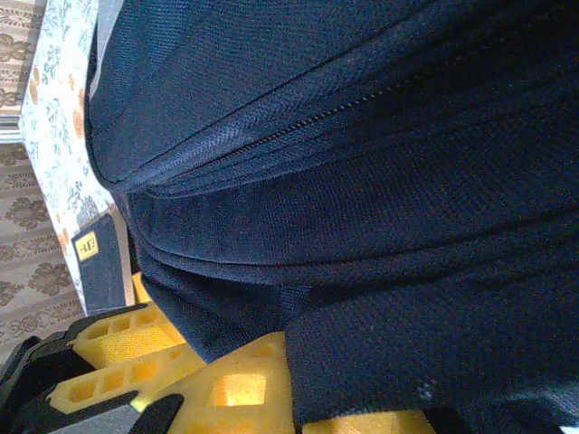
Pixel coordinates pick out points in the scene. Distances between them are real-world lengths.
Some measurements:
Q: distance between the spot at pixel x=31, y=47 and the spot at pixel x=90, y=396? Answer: The spot at pixel x=90, y=396 lies at a distance from the spot at pixel x=31, y=47 of about 65.1 cm.
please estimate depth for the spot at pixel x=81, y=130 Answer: Measured from the camera, the spot at pixel x=81, y=130 is 47.5 cm away.
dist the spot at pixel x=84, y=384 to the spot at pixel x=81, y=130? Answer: Measured point to point, the spot at pixel x=84, y=384 and the spot at pixel x=81, y=130 are 43.4 cm apart.
